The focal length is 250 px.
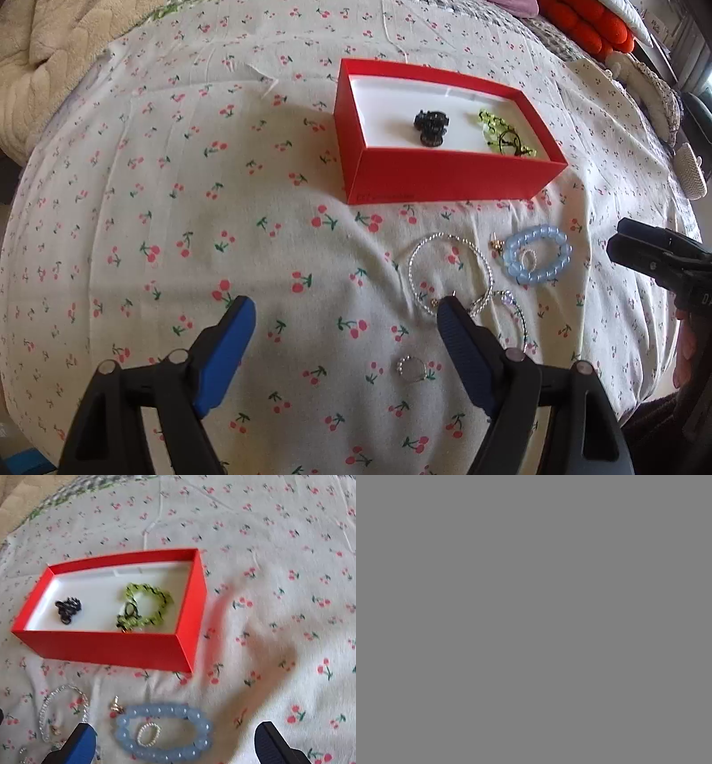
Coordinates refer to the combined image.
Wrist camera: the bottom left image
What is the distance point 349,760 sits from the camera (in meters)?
0.12

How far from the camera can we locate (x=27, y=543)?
0.45 meters

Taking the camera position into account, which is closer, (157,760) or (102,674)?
(157,760)

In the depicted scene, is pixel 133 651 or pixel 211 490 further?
pixel 211 490

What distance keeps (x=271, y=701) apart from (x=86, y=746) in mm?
121

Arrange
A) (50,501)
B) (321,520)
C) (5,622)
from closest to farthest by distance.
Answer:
(321,520) < (5,622) < (50,501)

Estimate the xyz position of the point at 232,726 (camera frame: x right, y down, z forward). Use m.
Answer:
(0.040, 0.076, 0.163)

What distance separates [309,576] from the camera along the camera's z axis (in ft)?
0.75

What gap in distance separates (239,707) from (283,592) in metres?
0.12

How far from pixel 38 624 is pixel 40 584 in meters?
0.05

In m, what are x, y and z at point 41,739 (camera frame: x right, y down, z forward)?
(-0.134, 0.111, 0.194)

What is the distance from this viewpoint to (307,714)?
0.15 m

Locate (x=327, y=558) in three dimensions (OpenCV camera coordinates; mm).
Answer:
(161, -72, 231)

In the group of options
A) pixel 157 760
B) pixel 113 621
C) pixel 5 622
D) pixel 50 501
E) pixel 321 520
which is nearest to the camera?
pixel 157 760

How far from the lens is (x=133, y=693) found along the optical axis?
0.20 m

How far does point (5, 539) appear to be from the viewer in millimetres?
488

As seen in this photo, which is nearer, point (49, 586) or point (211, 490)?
point (49, 586)

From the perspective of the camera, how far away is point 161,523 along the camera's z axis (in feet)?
1.07

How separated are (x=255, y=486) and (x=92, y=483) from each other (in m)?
0.32

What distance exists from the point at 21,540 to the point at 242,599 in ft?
1.67

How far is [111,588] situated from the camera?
0.23m

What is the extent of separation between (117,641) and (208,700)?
83mm

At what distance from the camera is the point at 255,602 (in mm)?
224
